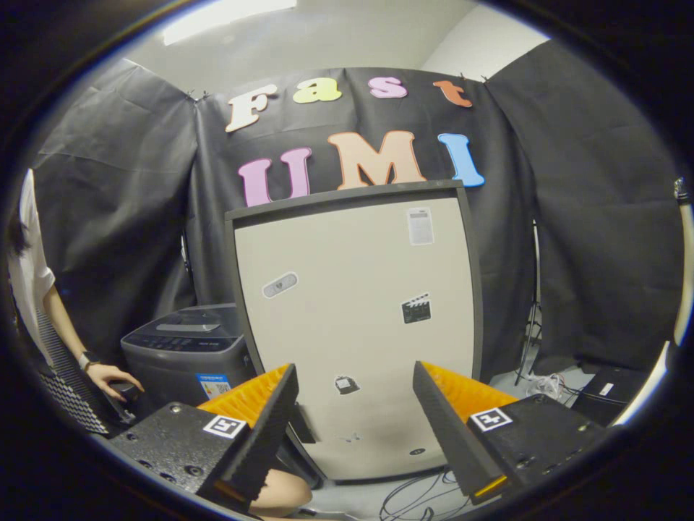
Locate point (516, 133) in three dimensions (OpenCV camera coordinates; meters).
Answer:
(0.755, -0.678, 0.710)

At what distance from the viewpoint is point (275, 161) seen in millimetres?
710

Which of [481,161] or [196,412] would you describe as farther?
[481,161]

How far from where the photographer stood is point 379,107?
71.3cm

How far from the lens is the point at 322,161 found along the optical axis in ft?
2.341

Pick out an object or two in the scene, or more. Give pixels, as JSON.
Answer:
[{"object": "black box", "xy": [612, 391]}, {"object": "tall beige panel", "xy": [358, 289]}, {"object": "small grey top-loading washing machine", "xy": [189, 358]}]

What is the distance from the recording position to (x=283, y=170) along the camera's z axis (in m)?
0.713

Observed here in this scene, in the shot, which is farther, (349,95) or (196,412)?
(349,95)

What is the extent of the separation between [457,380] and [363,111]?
93.6cm

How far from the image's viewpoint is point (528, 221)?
0.754 metres

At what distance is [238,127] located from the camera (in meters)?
0.692

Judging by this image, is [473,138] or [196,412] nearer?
[196,412]

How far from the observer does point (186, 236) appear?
0.719 m

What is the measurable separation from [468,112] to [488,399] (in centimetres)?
116.2

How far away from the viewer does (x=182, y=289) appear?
0.689 metres

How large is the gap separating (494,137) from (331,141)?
69.1cm

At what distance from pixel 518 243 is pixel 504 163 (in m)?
0.380

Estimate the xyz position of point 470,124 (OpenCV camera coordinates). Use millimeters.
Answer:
(514, -671, 744)
